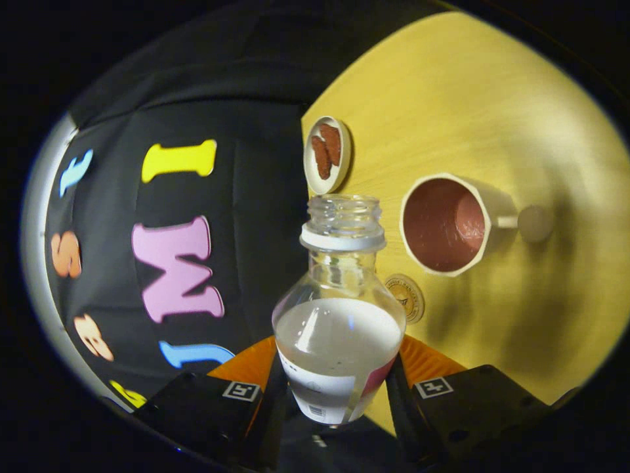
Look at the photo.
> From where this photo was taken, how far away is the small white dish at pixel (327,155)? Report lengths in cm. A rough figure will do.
48 centimeters.
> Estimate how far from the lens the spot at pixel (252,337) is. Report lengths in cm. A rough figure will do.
64 centimeters.
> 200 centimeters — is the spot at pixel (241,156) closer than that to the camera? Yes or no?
Yes.
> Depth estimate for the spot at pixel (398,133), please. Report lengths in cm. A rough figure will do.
29 centimeters.
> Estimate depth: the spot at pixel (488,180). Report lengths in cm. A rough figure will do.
17 centimeters.
